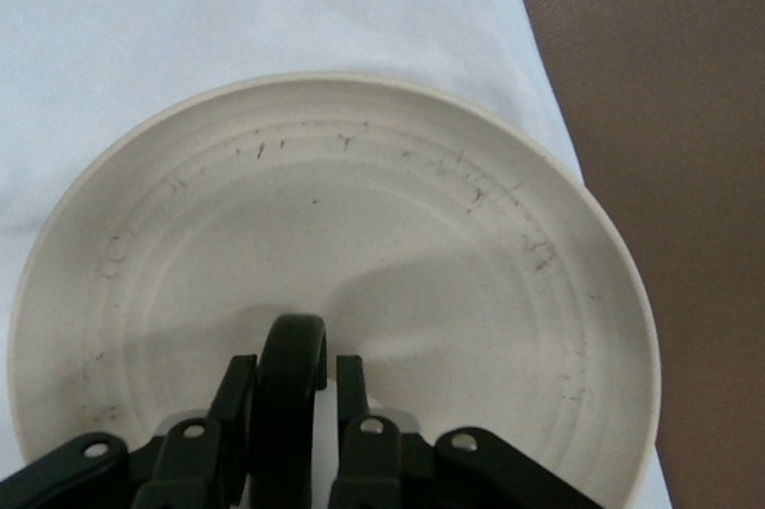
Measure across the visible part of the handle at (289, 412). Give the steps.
True span ≈ 1.6 cm
Edges: (252, 408), (313, 416)
Apparent span = √((313 − 252)² + (416 − 408)²) = 62 px
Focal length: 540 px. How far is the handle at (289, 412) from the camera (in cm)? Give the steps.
Distance from the camera = focal length × true span / apparent span = 540 × 1.6 / 62 = 13.9 cm
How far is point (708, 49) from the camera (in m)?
0.185
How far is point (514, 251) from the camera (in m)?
0.187
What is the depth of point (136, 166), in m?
0.184
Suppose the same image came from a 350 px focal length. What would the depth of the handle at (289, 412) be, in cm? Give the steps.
Distance from the camera = focal length × true span / apparent span = 350 × 1.6 / 62 = 9.0 cm
